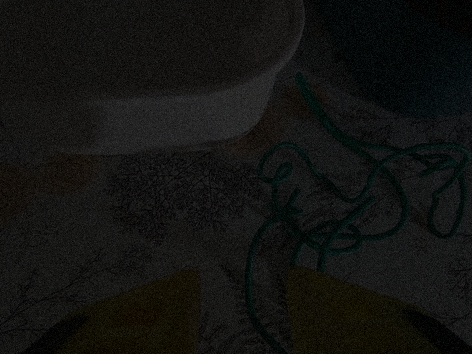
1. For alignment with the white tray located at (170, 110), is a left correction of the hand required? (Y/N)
Y
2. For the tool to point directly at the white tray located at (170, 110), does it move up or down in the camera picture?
To face the white tray located at (170, 110) head-on, the arm should shift in its camera frame up.
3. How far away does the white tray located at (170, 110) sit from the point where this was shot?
The range from the camera to the white tray located at (170, 110) is 113 mm.
